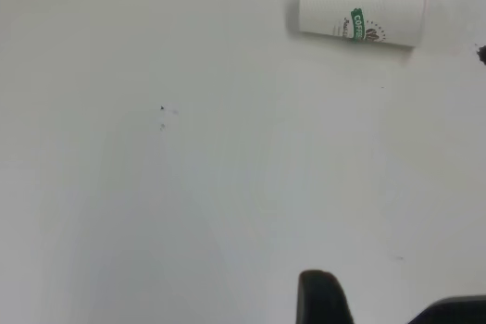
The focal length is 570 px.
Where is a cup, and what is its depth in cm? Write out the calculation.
Pixel: (366, 2)
Endpoints: (300, 1), (426, 1)
Size in pixels = 426 - 300 = 126 px
Actual size ~ 11.8 cm
Distance from the camera = focal length * actual size / size in pixels = 570 * 11.8 / 126 = 53.4 cm
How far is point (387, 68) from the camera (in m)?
0.585
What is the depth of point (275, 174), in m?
0.530
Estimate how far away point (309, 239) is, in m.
0.499
